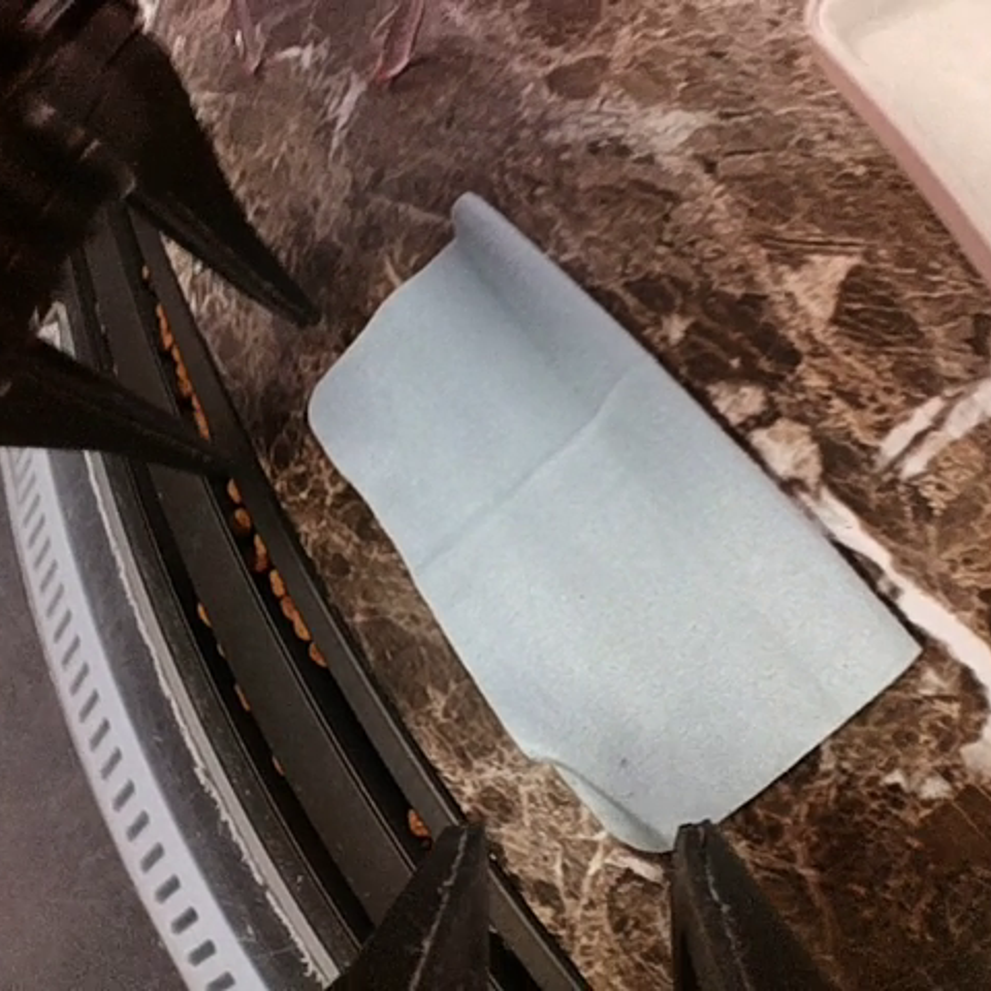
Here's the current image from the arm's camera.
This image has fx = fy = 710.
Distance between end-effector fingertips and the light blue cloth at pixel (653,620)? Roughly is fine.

0.05m

